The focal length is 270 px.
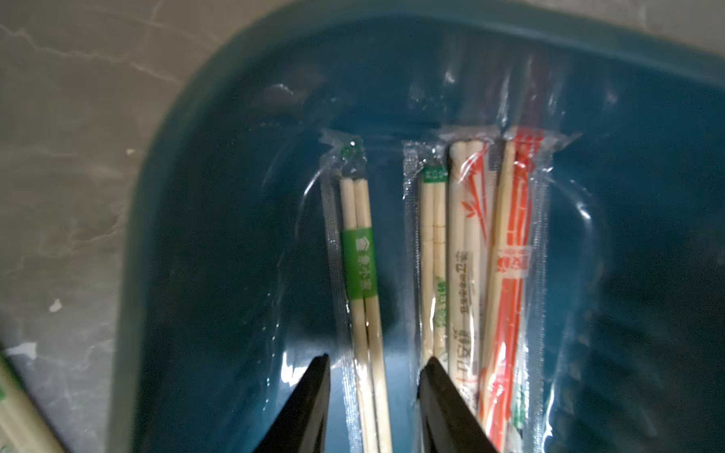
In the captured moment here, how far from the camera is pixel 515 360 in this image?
0.110 metres

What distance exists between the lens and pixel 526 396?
0.119 metres

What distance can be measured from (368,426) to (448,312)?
5.7 centimetres

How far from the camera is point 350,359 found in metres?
0.118

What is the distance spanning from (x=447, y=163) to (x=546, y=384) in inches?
4.35

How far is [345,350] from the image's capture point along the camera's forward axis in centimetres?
11.7

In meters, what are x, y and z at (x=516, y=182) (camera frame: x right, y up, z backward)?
(0.059, 0.016, -0.102)

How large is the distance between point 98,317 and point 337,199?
107 millimetres

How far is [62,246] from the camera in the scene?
108 mm

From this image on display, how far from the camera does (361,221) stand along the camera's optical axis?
108 mm

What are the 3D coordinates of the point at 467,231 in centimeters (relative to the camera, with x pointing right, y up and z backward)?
(4.1, -0.2, -10.5)

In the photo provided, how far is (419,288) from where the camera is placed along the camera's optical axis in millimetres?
114

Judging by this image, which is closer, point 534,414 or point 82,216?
point 82,216

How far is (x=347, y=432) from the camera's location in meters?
0.122

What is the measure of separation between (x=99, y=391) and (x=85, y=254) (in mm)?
54

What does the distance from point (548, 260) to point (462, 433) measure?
0.276 ft

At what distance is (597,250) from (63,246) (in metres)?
0.217

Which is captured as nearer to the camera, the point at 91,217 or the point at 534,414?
the point at 91,217

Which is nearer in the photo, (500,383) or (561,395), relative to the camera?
(500,383)

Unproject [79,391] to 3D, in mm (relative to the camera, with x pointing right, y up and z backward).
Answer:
(-117, -64, -116)

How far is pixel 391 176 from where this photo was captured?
0.108 meters
